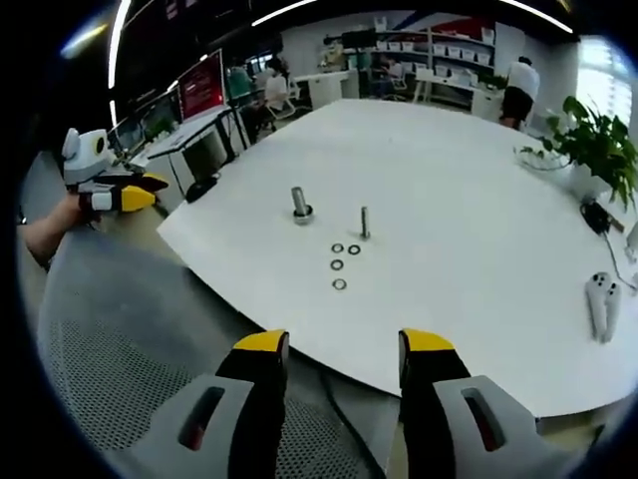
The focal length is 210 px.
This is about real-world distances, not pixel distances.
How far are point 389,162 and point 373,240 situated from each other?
0.26 meters

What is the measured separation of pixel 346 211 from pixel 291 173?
211 millimetres

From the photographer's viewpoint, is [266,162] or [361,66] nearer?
[266,162]

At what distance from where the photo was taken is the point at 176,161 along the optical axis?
4.965ft

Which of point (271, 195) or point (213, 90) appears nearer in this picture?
point (271, 195)

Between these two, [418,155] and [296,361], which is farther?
[418,155]

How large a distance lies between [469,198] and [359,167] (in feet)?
0.85

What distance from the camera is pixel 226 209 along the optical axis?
0.44 m

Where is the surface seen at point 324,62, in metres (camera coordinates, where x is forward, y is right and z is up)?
(3.373, -0.233, 3.848)

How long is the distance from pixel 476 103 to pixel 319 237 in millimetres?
2788

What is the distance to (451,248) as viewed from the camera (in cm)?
29.2

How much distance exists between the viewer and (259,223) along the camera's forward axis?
1.276 ft

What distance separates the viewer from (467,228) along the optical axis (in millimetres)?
315

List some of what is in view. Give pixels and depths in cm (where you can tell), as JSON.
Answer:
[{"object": "thin upright threaded stud", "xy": [366, 223], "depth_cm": 30.4}, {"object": "grey mesh chair seat", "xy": [120, 349]}]

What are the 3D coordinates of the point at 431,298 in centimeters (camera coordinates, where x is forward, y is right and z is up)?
(24.7, 12.4, -7.6)

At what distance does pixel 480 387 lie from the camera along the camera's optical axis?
4.4 cm

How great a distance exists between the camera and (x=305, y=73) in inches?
157.18

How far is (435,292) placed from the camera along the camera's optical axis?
9.89 inches
